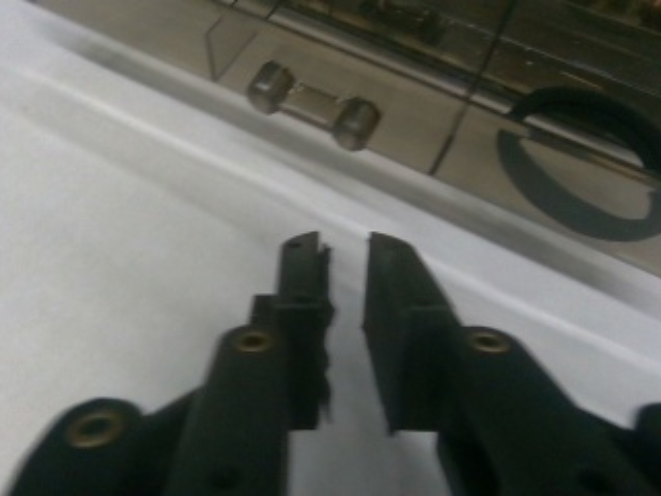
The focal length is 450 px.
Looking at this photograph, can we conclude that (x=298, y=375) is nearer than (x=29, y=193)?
Yes

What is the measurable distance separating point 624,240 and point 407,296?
7.3 cm

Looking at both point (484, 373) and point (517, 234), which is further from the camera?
point (517, 234)

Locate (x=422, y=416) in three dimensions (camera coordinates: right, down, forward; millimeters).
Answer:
(16, 30, 80)

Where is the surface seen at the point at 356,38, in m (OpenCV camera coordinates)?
(0.011, -0.091, 0.196)

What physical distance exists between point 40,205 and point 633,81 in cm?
20.7

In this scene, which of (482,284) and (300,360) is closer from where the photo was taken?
(300,360)

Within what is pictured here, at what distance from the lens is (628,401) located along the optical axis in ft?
0.437

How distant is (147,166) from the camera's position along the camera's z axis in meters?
0.148

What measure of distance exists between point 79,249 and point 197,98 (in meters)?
0.072

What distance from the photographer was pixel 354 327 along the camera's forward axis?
13.1 cm

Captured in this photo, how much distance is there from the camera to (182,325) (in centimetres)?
12.4

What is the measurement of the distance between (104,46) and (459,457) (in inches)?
7.46

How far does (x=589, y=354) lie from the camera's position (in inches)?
5.45

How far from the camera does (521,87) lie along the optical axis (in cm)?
18.4

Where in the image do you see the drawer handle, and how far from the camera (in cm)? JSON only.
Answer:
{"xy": [312, 104], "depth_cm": 11.7}

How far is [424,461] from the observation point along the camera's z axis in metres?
0.116

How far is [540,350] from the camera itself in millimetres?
137
